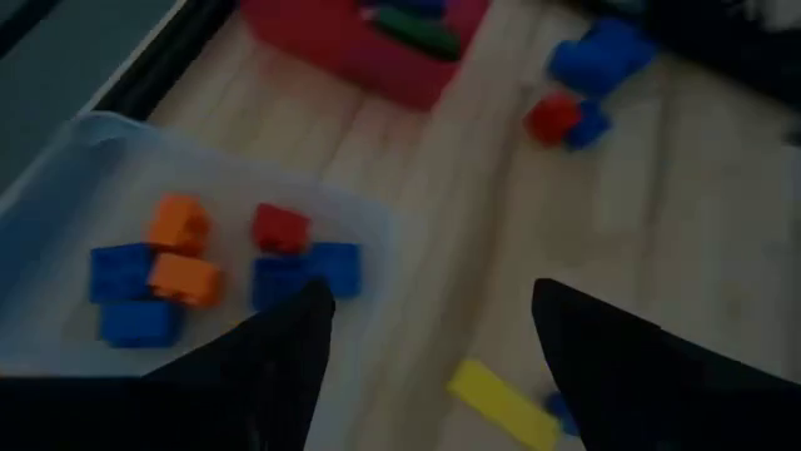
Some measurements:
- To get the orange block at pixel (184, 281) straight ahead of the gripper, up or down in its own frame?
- Move down.
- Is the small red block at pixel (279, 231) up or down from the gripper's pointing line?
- The gripper should go down.
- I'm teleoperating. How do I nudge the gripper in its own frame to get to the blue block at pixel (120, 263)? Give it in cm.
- Move 17.4 cm left, 4.3 cm down and 11.4 cm forward.
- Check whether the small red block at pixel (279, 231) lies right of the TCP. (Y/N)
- N
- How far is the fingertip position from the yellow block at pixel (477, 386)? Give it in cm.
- 16.9 cm from the fingertips.
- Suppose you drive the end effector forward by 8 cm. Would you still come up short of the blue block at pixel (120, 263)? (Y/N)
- Y
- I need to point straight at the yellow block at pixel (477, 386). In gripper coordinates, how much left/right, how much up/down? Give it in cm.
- It's 3.6 cm right and 12.4 cm down.
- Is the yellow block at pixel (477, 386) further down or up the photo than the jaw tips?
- The yellow block at pixel (477, 386) is further down in the photo.
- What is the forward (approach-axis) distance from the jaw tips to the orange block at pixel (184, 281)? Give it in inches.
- About 4.1 in along the axis.
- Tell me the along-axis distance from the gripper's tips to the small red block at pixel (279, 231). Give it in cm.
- Around 13.3 cm to go.
